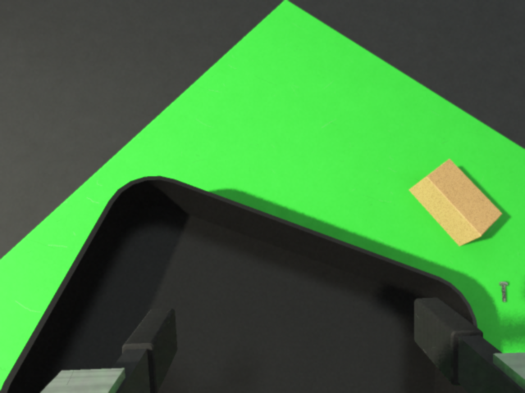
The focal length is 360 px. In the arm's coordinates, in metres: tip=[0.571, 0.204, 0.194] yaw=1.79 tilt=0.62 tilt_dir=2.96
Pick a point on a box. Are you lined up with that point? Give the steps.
Box: pixel (455, 203)
Spot straight below the gripper: (230, 352)
Error right in the image ≈ 0.214 m
Error up in the image ≈ 0.127 m
Image right, in the arm's axes = (cos(yaw), sin(yaw)) = (cos(1.79), sin(1.79)) = (-0.217, 0.976)
Image up, in the arm's axes = (-sin(yaw), cos(yaw)) = (-0.976, -0.217)
Move = error right · image right + error up · image up = 0.214 · (-0.217, 0.976) + 0.127 · (-0.976, -0.217) = (-0.170, 0.181) m
Target = tip + move = (0.571, 0.204) + (-0.170, 0.181) = (0.401, 0.385) m
Length of the move = √((-0.170)² + 0.181²) = 0.248 m
Lined up (within 0.02 m)? 0.248 ≥ 0.02, so no
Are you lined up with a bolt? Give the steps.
Bolt: pixel (503, 286)
Spot straight below the gripper: (230, 352)
Error right in the image ≈ 0.265 m
Error up in the image ≈ 0.055 m
Image right, in the arm's axes = (cos(yaw), sin(yaw)) = (cos(1.79), sin(1.79)) = (-0.217, 0.976)
Image up, in the arm's axes = (-sin(yaw), cos(yaw)) = (-0.976, -0.217)
Move = error right · image right + error up · image up = 0.265 · (-0.217, 0.976) + 0.055 · (-0.976, -0.217) = (-0.111, 0.247) m
Target = tip + move = (0.571, 0.204) + (-0.111, 0.247) = (0.460, 0.451) m
Length of the move = √((-0.111)² + 0.247²) = 0.271 m
Lined up (within 0.02 m)? 0.271 ≥ 0.02, so no
